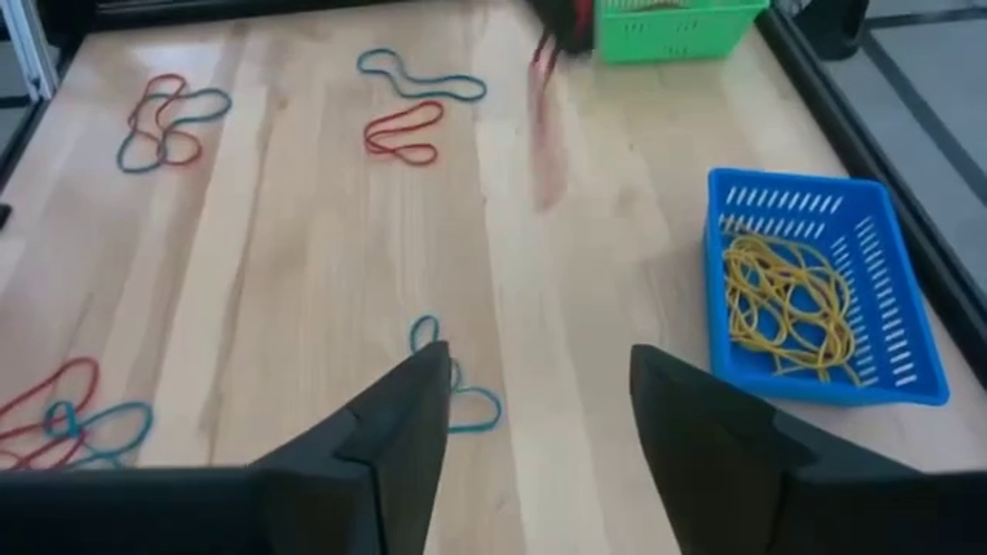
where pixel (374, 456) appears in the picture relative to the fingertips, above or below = below
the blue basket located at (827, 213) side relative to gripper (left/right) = right
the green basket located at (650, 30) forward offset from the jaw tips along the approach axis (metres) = 0.41
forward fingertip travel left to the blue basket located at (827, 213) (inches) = 10
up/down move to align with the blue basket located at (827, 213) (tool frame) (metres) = 0.02 down
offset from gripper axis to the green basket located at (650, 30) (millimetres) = 130 to the right / 111 up
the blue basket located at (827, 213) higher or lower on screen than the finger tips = higher
